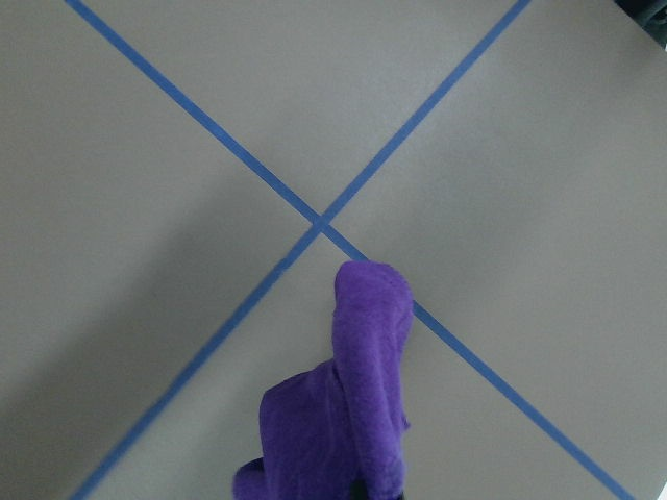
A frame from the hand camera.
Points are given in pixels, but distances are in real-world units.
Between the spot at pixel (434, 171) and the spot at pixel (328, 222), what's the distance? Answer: About 11.2 cm.
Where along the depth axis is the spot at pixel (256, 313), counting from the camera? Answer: Its depth is about 40.6 cm.
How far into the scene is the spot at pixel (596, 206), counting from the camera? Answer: It's roughly 47.4 cm from the lens.
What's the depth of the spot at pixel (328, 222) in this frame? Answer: Roughly 42.7 cm.
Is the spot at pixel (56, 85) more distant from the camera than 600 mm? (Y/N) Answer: N
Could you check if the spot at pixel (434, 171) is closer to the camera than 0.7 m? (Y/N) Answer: Y
